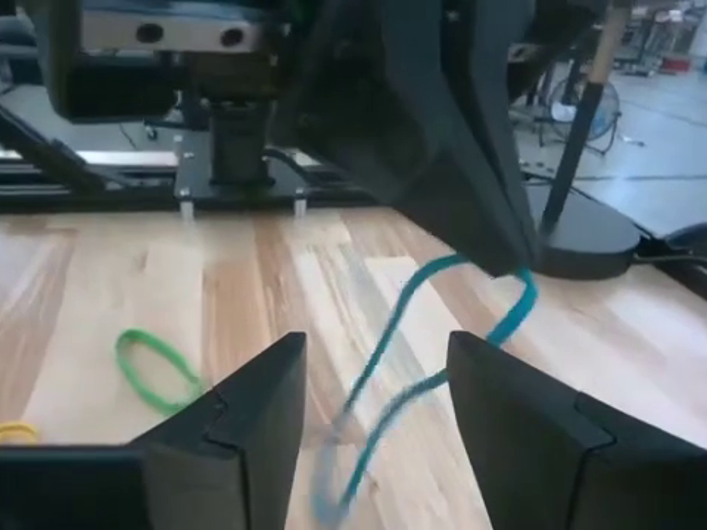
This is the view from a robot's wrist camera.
From where the camera is, is the point at 268,334 the more distant one compared to the point at 112,410?
(A) No (B) Yes
B
Any idea how far the point at 30,192 is from the point at 575,304?
(A) 152 centimeters (B) 47 centimeters (C) 26 centimeters (D) 85 centimeters
B
Say whether the point at 513,480 is located less than 5 centimeters from the camera that shot this.
(A) Yes (B) No
B
